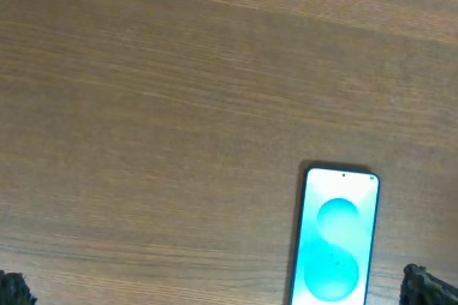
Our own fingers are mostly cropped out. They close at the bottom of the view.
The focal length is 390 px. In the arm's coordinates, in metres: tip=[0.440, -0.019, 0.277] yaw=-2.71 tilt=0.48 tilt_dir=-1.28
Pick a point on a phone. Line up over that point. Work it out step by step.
Phone: at (339, 191)
Going straight down, the gripper lands at: (194, 196)
Gap right in the picture: about 0.142 m
Gap up in the picture: about 0.006 m
Picture right, in the arm's axes = (cos(yaw), sin(yaw)) = (cos(-2.71), sin(-2.71)) = (-0.908, -0.418)
Picture up, in the arm's axes = (-sin(yaw), cos(yaw)) = (0.418, -0.908)
Move = gap right * picture right + gap up * picture up = 0.142 * (-0.908, -0.418) + 0.006 * (0.418, -0.908) = (-0.126, -0.065) m
New position = tip + move = (0.440, -0.019) + (-0.126, -0.065) = (0.314, -0.084) m
Distance to move = sqrt((-0.126)^2 + (-0.065)^2) = 0.142 m
Lined up already (within 0.02 m)? 0.142 >= 0.02, so no
